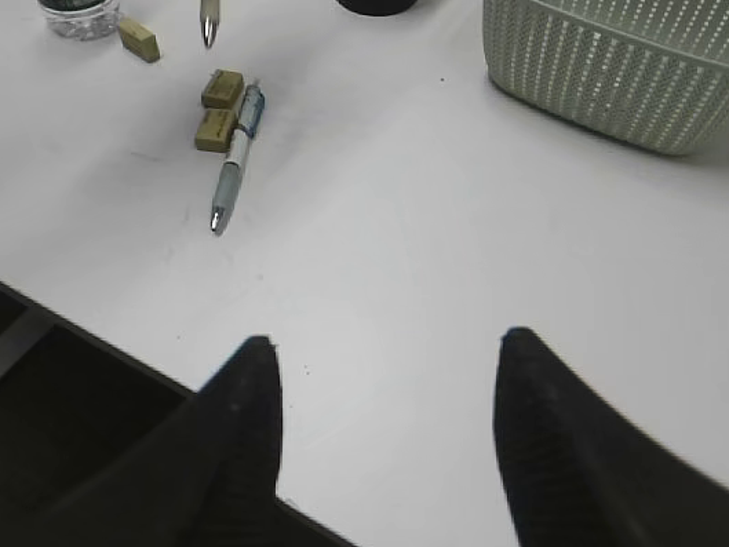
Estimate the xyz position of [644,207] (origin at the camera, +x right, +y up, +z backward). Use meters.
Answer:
(0.188, 0.044, -0.446)

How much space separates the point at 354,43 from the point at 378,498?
364mm

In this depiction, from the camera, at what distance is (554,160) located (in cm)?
47.1

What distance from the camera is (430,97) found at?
1.669ft

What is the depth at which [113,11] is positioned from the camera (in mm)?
539

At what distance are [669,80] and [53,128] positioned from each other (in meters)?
0.415

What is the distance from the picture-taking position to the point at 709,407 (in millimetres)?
361

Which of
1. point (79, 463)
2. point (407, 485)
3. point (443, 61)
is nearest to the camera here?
point (407, 485)

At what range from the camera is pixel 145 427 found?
1.108 meters

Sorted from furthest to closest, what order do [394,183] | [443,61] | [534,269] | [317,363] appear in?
1. [443,61]
2. [394,183]
3. [534,269]
4. [317,363]

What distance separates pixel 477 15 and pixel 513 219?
0.758 ft

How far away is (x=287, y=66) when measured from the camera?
0.526 metres

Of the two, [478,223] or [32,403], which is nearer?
[478,223]

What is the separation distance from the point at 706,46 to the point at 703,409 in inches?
12.29

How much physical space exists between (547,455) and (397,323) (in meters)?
0.300

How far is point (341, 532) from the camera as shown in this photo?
32.6 centimetres

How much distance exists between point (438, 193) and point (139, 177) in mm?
199

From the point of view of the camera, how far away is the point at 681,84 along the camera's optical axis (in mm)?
416

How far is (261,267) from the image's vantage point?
414 mm

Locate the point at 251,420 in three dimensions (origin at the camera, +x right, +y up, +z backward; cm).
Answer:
(-1.6, -2.1, -9.8)

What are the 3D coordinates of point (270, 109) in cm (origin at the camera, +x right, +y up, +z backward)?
(-6.9, 12.1, -49.7)

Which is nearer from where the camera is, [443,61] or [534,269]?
[534,269]

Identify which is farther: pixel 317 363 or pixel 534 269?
pixel 534 269
